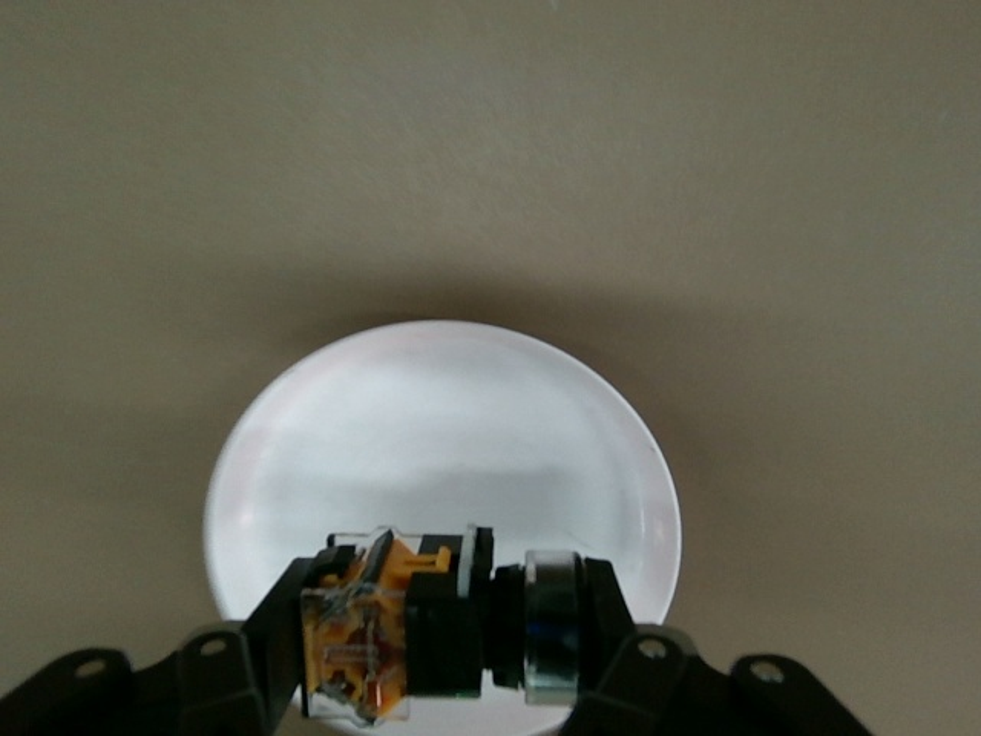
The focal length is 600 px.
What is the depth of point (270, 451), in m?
0.235
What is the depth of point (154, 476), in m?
0.243
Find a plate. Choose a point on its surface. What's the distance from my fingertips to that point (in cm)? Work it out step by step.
Where the fingertips would meet: pixel (455, 586), depth ≈ 16.4 cm
Plate: pixel (434, 425), depth ≈ 23.7 cm
Ahead = object depth - fingertip depth = 23.7 - 16.4 = 7.3 cm
Right of the fingertips ≈ -1.3 cm
Down from the fingertips ≈ -3.8 cm
Straight-line distance = sqrt(ahead^2 + right^2 + down^2) = sqrt(7.3^2 + (-1.3)^2 + (-3.8)^2) = 8.3 cm
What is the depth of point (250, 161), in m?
0.217
